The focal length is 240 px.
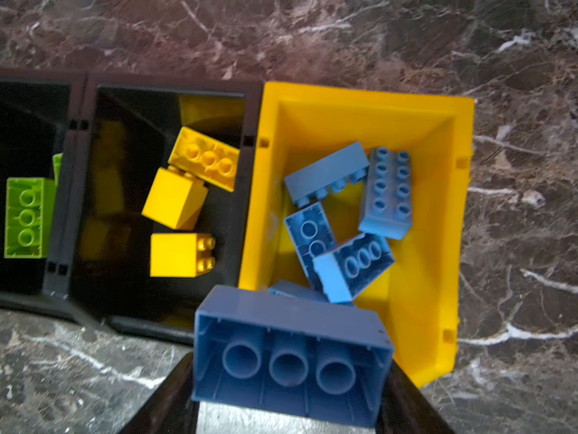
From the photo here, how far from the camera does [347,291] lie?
152 mm

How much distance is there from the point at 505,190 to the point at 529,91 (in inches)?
3.19

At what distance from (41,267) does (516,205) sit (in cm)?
44.3

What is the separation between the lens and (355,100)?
144mm

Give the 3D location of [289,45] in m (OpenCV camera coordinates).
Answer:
(0.000, -0.151, 0.233)

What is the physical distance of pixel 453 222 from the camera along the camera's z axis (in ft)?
0.44

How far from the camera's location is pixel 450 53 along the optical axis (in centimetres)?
21.9

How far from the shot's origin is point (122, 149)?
0.18 metres

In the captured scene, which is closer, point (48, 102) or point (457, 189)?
point (457, 189)

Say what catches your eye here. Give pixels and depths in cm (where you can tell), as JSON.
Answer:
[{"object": "yellow bin", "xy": [427, 225], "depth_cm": 15.3}, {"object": "blue brick", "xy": [291, 338]}, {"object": "outer black bin", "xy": [7, 75], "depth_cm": 16.7}]

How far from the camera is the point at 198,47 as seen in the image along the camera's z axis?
0.791 feet

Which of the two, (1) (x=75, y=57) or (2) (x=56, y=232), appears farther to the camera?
(1) (x=75, y=57)

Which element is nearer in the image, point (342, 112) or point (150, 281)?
point (342, 112)

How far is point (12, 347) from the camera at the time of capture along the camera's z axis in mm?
237

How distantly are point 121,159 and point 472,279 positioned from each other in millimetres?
295

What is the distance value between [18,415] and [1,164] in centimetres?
23.3

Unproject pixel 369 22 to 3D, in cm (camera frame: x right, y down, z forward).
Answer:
(7.3, -16.5, 22.7)

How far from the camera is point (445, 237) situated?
0.442 feet
